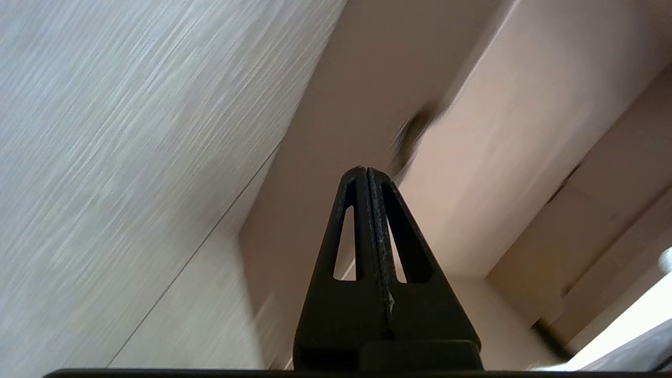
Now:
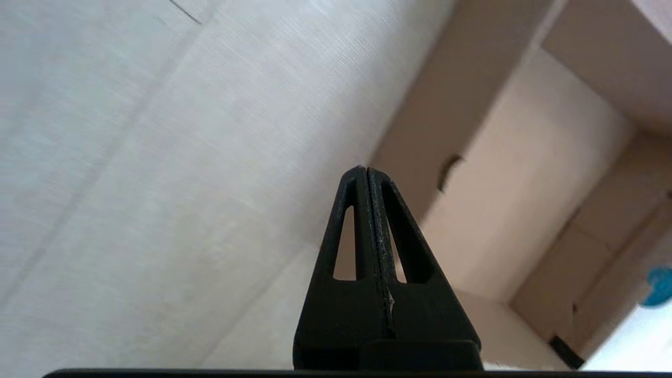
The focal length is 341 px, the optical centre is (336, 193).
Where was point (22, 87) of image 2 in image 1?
out of view
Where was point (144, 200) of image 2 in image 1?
out of view
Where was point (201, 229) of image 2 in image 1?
out of view
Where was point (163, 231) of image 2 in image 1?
out of view
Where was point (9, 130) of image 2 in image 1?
out of view
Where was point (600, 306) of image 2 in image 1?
[598, 292]
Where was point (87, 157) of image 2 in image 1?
out of view
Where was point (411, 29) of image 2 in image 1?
out of view
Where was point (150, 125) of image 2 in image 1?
out of view
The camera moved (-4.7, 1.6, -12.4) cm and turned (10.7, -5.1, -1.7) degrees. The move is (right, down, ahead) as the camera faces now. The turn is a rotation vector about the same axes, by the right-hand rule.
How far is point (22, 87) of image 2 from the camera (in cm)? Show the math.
In image 1: out of view, so can't triangulate
Depth ~ 25.0 cm
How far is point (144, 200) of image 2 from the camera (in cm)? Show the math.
In image 1: out of view, so can't triangulate
Depth ~ 30.2 cm
